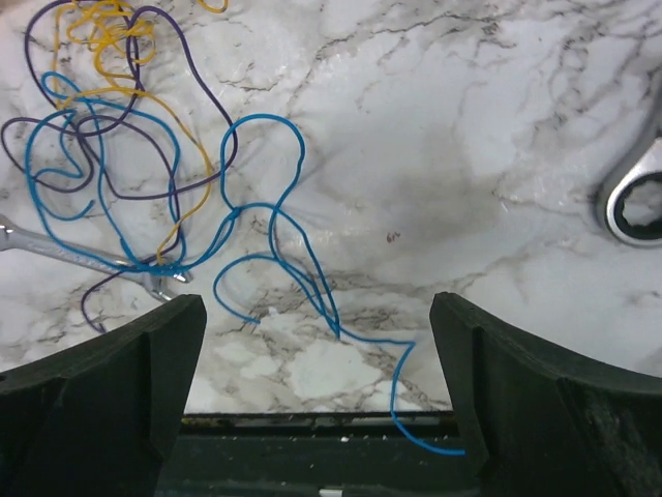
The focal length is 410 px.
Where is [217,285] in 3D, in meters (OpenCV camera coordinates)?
(-0.068, 0.020, 0.236)

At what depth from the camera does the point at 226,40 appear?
0.186 m

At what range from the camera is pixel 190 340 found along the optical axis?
0.441 feet

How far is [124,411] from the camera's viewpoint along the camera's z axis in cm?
9.2

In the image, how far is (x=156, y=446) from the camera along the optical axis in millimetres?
108

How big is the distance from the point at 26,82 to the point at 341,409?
25.7 cm

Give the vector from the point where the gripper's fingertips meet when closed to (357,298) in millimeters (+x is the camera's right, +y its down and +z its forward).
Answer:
(19, 6, 68)

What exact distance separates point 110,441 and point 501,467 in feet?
0.285

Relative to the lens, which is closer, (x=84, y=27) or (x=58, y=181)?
(x=84, y=27)

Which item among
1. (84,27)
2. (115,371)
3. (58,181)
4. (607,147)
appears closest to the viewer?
(115,371)

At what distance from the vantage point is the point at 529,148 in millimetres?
172

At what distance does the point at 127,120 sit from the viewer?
0.697 ft

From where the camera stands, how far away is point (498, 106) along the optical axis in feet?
0.554

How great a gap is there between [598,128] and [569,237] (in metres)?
0.047

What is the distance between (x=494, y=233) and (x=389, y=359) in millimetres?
90

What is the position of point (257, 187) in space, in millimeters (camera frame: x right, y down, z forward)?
(-39, -32, 208)

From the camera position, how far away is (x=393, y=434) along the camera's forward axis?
0.808 feet

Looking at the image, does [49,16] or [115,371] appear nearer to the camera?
[115,371]

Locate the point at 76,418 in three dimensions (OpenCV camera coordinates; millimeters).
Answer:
(-49, 32, 76)

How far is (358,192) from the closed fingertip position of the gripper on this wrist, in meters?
0.070

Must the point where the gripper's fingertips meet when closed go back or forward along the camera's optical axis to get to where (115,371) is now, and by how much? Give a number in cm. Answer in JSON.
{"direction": "back", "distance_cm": 6.0}

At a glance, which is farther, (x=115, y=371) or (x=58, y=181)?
(x=58, y=181)

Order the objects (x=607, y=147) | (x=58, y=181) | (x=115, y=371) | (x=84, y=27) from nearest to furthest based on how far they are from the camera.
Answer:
(x=115, y=371) < (x=607, y=147) < (x=84, y=27) < (x=58, y=181)

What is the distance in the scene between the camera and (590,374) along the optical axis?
0.073 metres

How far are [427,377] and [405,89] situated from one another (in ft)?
0.492

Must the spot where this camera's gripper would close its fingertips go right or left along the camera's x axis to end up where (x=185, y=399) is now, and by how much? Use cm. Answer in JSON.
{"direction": "left", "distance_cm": 4.1}

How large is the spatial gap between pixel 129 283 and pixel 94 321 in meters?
0.048
